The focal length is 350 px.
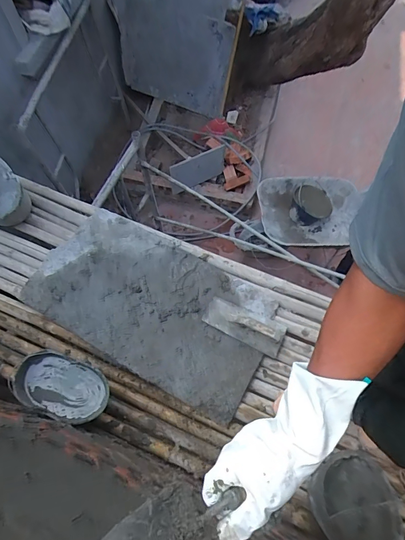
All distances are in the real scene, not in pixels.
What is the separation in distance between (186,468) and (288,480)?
87.9 cm

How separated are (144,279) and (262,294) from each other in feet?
1.530

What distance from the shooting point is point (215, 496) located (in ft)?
1.245

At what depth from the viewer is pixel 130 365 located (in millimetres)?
1239

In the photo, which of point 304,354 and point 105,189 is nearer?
point 304,354

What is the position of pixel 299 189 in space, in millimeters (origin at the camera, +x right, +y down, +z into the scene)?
(650, -543, 2320)

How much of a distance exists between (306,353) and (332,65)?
2.088m

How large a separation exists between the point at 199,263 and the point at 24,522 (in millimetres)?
1142

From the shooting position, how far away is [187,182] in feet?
9.041

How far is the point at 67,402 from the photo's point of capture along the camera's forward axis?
3.499 ft

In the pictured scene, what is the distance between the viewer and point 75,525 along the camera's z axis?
0.361m

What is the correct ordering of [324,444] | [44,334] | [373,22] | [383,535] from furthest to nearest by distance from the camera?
[373,22]
[44,334]
[383,535]
[324,444]

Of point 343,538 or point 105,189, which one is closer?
point 343,538

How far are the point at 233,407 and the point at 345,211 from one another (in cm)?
180.0

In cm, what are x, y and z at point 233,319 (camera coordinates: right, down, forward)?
(11.5, 18.3, 128.2)

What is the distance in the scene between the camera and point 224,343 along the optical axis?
4.206 feet

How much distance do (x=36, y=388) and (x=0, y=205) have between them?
85.3 cm

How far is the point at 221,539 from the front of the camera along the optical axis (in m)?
0.370

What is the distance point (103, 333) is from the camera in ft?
4.194

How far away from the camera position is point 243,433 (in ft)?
1.385

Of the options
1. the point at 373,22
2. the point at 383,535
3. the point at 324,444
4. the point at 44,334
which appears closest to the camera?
the point at 324,444

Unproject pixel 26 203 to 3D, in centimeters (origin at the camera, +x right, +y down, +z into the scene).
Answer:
(-79.8, -30.2, 157.1)
